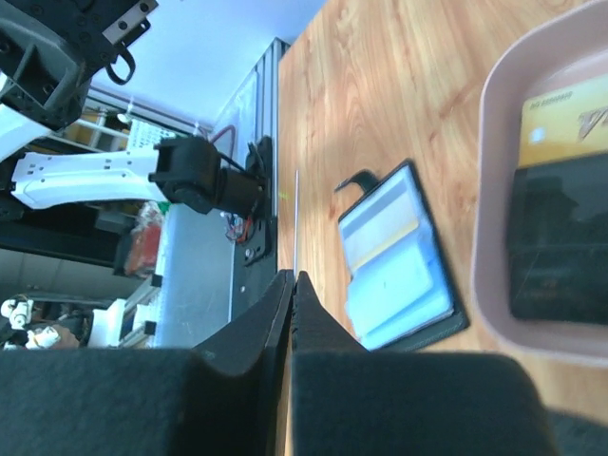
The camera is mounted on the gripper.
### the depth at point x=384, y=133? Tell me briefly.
It's about 0.408 m away.

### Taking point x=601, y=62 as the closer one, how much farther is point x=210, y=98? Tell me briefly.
0.612 m behind.

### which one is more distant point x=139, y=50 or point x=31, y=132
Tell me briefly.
Point x=139, y=50 is the more distant one.

